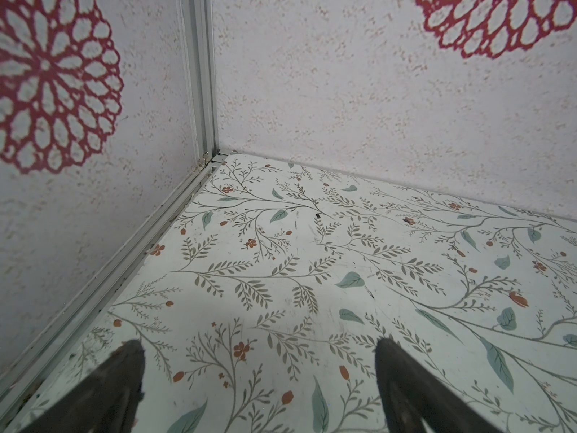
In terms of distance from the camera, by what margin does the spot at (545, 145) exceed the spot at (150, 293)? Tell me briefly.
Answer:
By about 0.172 m.
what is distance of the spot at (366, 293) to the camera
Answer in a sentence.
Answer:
It's roughly 0.261 m from the lens.
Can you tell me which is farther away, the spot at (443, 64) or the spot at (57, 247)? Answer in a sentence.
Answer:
The spot at (443, 64) is more distant.
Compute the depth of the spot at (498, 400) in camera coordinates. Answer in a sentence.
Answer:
That's 0.210 m.
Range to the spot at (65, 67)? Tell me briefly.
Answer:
0.197 m from the camera.
